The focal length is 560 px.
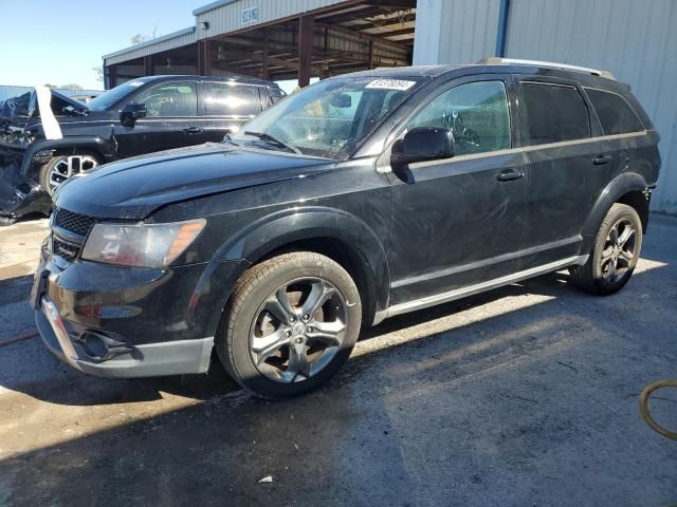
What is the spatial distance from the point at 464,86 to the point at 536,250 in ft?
4.17

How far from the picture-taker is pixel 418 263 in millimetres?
3252

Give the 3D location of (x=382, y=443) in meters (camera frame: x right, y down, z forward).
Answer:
(0.20, 0.88, 2.60)

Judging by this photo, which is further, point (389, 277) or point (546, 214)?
point (546, 214)

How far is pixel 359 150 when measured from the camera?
3047mm

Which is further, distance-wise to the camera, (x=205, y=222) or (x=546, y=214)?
(x=546, y=214)

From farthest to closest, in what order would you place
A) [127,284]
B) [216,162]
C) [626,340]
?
[626,340], [216,162], [127,284]

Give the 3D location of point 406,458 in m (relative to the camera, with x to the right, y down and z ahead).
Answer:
(0.30, 0.92, 2.49)

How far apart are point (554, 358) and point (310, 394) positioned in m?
1.57

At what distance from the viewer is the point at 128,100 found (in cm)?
738

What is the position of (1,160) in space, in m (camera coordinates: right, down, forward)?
(-4.33, -1.20, 7.17)

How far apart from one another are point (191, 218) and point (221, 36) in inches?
769

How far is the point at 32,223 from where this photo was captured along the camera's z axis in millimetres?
7238

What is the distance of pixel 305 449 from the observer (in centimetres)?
255

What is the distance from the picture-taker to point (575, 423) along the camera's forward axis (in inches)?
109

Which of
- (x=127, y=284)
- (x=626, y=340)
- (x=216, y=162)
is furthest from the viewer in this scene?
(x=626, y=340)

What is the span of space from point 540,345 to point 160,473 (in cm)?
246

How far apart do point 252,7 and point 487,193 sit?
15.9 m

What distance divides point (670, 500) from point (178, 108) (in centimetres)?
703

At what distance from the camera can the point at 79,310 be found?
97.5 inches

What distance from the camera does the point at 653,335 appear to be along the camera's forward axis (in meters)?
3.85

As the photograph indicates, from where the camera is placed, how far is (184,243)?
8.11ft

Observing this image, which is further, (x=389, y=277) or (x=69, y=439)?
(x=389, y=277)
